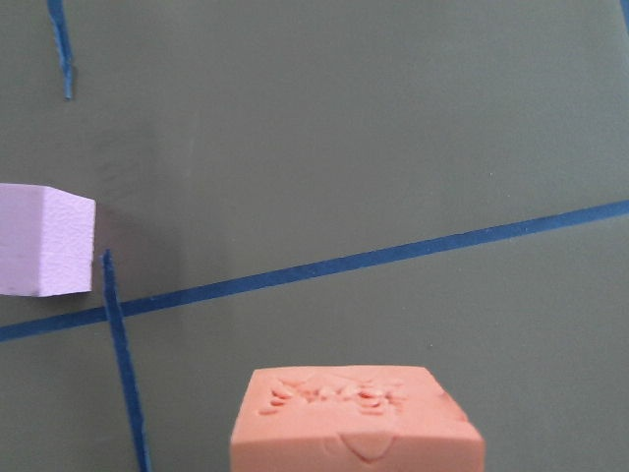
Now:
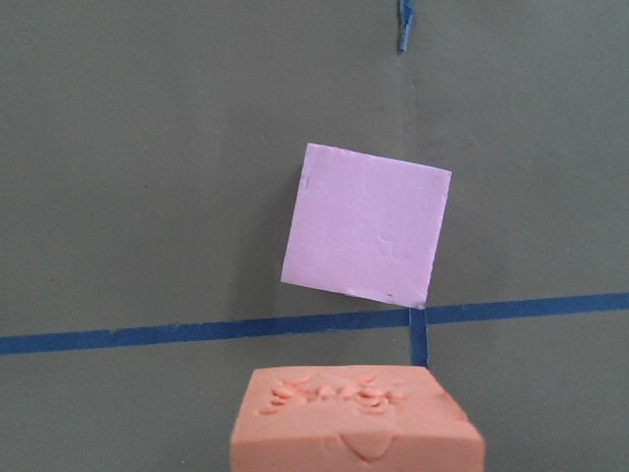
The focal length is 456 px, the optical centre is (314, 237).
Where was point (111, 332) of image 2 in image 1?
out of view
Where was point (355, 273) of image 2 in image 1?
out of view
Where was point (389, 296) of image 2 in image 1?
[9, 293]
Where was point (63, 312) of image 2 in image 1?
out of view
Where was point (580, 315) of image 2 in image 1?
[252, 287]
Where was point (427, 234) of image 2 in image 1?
[32, 241]
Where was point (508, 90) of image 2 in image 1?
[160, 115]
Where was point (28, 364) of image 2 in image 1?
out of view
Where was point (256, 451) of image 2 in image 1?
moved
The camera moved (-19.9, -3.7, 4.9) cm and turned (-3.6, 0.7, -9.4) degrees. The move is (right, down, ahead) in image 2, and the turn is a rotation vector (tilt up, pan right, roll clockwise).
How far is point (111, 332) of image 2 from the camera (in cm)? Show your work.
In image 1: out of view, so can't triangulate
Depth ≈ 24.8 cm
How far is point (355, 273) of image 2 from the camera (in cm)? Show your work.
In image 1: out of view, so can't triangulate
Depth ≈ 19.2 cm
